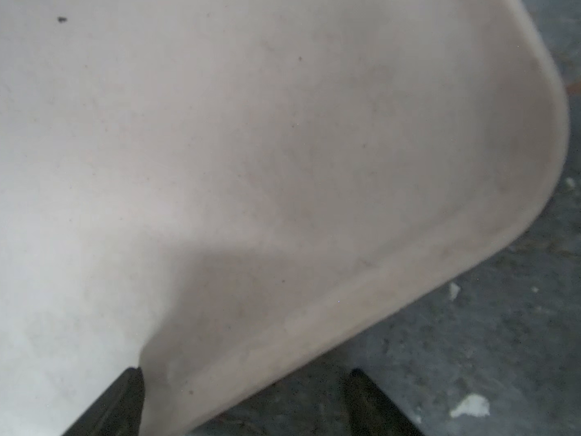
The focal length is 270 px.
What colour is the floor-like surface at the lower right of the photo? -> Dark grey
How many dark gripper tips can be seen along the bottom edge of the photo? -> Two dark gripper tips can be seen along the bottom edge.
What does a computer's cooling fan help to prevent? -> It helps to prevent the computer's parts from overheating.
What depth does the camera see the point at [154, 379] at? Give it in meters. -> 0.09
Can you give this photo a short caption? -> Rounded tray corner between gripper tips
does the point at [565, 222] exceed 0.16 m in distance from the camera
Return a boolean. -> False
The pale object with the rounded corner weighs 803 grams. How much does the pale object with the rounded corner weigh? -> It weighs 803 grams.
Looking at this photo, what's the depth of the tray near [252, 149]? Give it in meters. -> 0.09
